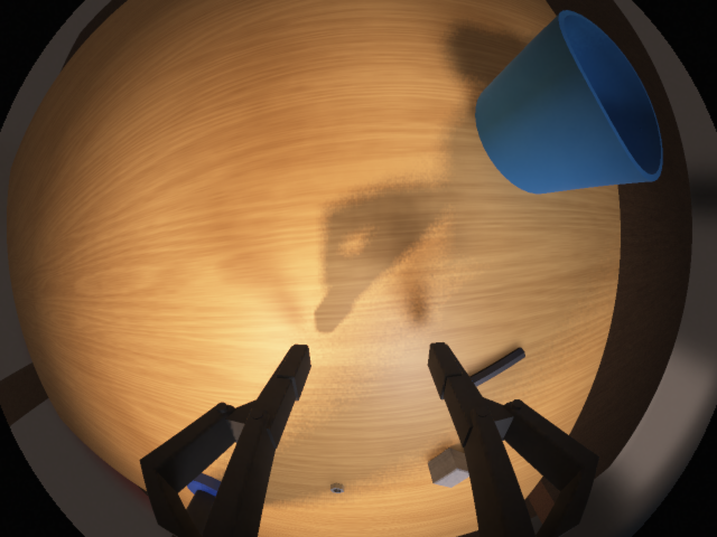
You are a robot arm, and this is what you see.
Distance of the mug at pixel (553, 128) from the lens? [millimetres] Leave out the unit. 64
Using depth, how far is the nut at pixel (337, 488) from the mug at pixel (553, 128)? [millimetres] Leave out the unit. 315
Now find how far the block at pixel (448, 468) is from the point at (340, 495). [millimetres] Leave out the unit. 130
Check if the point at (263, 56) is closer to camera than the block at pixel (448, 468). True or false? True
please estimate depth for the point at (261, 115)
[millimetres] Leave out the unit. 121
